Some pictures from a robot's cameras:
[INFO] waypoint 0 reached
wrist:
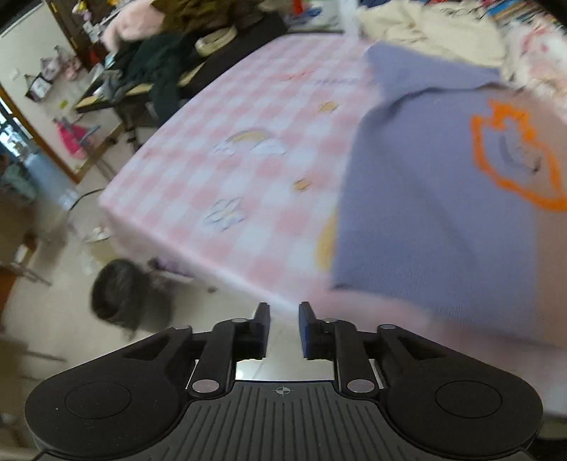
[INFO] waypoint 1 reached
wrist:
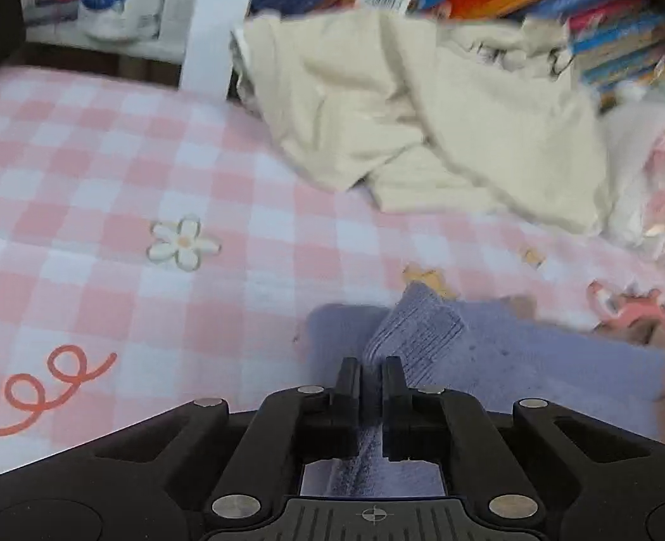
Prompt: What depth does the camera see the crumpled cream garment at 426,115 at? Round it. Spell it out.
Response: Thirty-two centimetres

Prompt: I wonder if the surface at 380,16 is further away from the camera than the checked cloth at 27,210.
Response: Yep

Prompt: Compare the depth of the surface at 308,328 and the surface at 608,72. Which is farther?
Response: The surface at 608,72

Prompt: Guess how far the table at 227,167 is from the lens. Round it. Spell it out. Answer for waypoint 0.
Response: Twenty-eight centimetres

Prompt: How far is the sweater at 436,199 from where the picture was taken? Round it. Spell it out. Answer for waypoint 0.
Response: Twenty centimetres

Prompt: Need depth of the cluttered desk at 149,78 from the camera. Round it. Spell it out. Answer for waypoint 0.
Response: Forty-seven centimetres

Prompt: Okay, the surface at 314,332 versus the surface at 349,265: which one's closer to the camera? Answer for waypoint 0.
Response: The surface at 314,332

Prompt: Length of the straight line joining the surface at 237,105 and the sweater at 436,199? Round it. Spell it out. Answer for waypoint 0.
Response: Thirty-one centimetres

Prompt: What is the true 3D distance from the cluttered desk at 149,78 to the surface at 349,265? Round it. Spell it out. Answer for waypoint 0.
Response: Sixty-one centimetres

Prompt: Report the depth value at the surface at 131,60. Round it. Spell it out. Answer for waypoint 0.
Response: Forty-seven centimetres

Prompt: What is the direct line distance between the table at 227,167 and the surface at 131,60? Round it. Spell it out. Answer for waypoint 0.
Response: Fifty-five centimetres

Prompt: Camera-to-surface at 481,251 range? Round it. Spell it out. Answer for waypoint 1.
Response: Thirty-one centimetres

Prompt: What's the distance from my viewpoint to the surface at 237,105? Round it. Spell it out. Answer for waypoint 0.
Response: Thirty-six centimetres

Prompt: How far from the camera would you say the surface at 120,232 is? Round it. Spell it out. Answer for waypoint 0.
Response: Thirty-one centimetres

